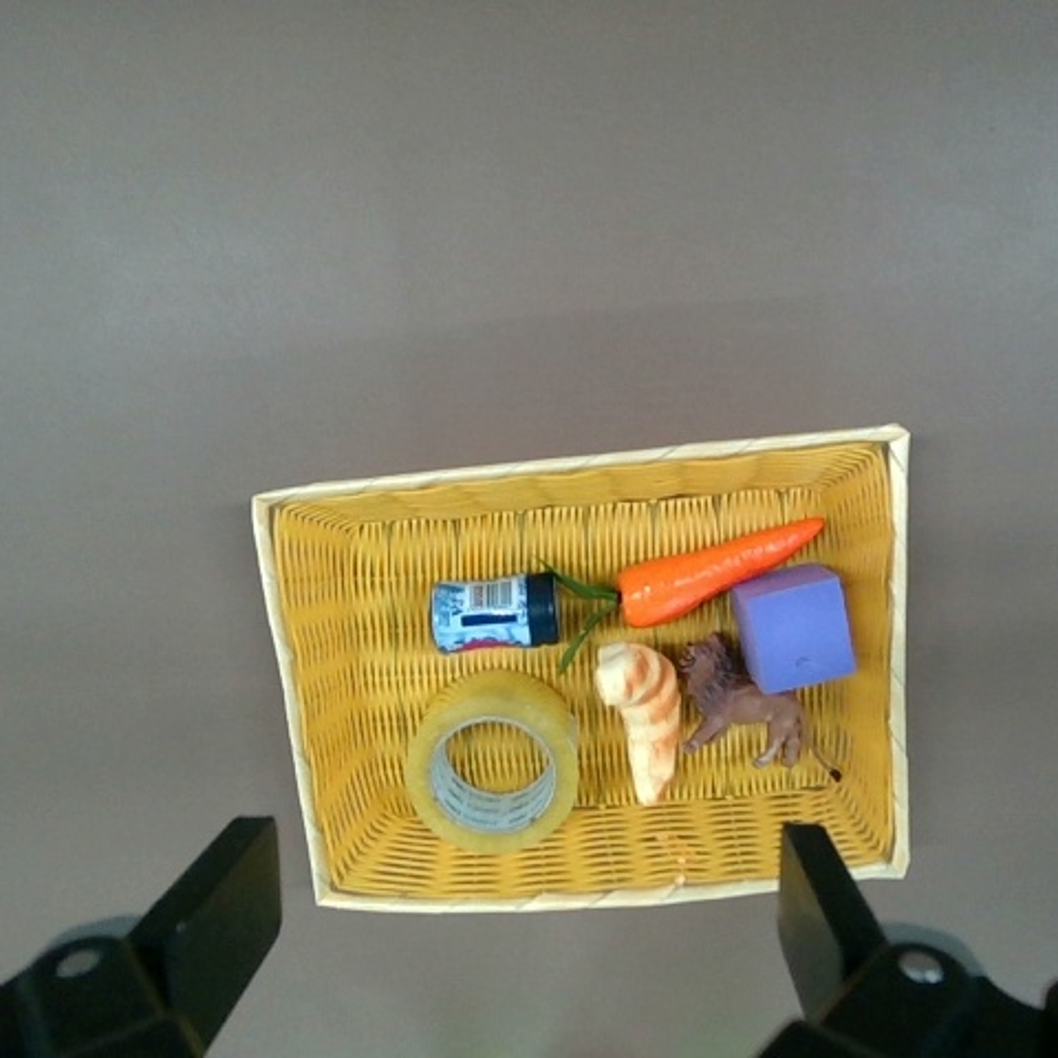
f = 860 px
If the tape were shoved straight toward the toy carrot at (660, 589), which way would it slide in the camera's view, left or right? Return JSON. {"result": "right"}
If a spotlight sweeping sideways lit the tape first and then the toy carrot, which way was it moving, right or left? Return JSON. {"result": "right"}
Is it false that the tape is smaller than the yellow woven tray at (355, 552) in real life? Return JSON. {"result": "no"}
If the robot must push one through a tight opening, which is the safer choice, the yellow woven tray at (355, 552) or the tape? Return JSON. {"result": "the tape"}
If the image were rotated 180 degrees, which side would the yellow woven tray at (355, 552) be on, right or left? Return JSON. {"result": "right"}
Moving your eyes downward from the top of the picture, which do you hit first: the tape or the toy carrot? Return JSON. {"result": "the toy carrot"}
